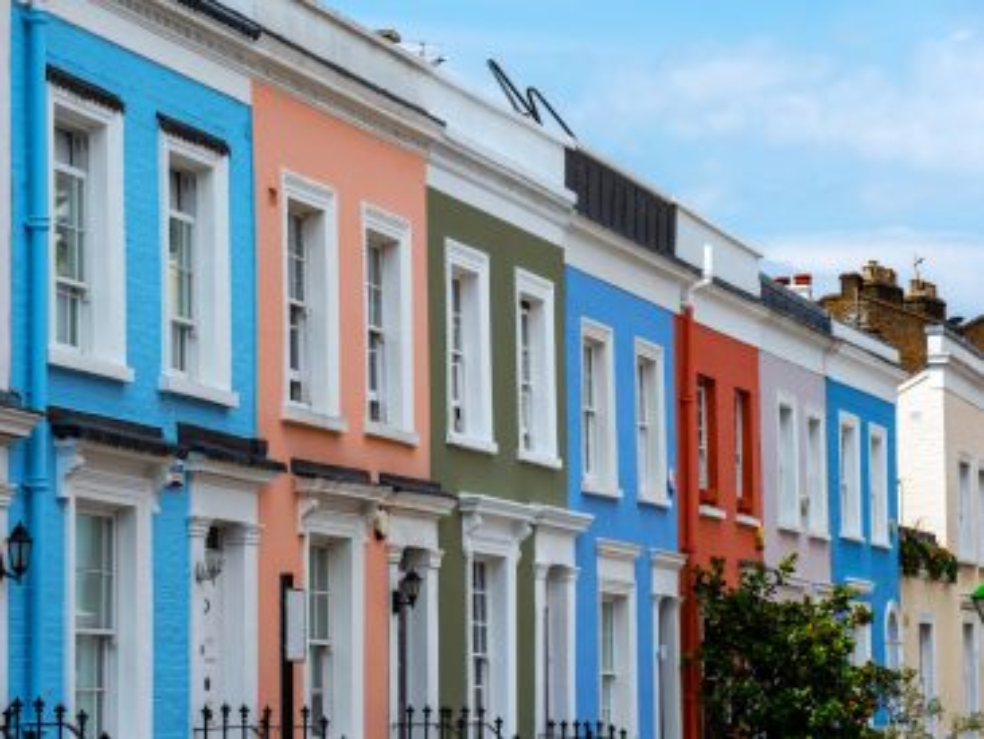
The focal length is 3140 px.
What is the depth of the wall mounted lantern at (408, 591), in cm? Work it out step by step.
Opposite edges: (413, 569), (398, 613)
Physical size ~ 40.1 cm
Apparent size = sqrt((413 - 398)**2 + (613 - 569)**2) = 46 px
Distance = focal length * physical size / apparent size = 3140 * 40.1 / 46 = 2737.3 cm
